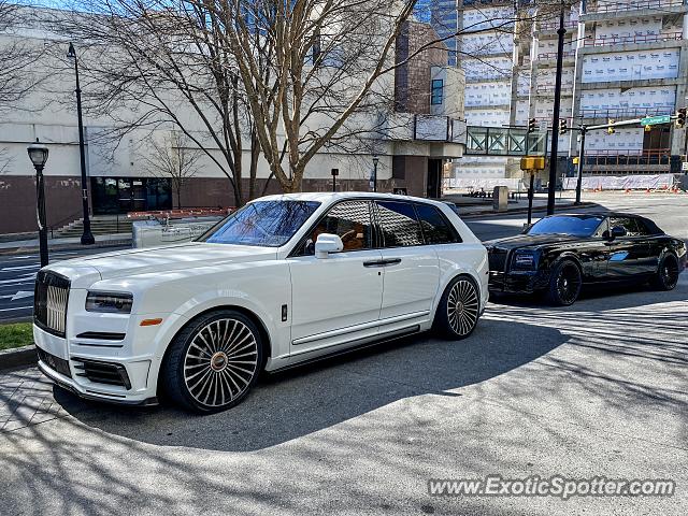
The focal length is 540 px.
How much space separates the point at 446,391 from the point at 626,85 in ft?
242

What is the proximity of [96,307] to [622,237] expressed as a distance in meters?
8.75

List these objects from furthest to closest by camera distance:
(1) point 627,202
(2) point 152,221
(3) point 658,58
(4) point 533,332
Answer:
(3) point 658,58
(1) point 627,202
(2) point 152,221
(4) point 533,332

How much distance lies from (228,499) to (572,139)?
2995 inches

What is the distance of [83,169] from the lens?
23516 millimetres

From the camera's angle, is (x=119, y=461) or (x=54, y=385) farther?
(x=54, y=385)

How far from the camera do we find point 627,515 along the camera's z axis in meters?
2.94

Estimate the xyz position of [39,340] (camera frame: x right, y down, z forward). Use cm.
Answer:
(-253, 68, 448)

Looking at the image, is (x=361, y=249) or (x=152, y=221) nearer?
(x=361, y=249)

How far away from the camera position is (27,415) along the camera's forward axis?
4.41 meters

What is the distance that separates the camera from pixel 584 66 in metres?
68.7

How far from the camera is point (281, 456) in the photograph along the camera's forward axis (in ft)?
11.9

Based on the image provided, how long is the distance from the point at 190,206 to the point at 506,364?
96.0 feet

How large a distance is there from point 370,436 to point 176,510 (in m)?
1.42

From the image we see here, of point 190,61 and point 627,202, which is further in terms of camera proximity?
point 627,202

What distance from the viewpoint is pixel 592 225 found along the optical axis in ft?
30.9

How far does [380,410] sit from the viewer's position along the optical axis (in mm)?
4363

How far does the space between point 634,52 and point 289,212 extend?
74611mm

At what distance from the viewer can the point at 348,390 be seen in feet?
15.7

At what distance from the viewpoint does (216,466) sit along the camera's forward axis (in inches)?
138

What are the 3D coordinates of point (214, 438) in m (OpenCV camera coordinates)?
(-0.93, 1.30, 3.89)

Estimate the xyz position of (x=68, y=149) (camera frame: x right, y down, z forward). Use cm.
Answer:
(-1407, -551, 2756)

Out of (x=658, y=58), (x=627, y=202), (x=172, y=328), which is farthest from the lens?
(x=658, y=58)
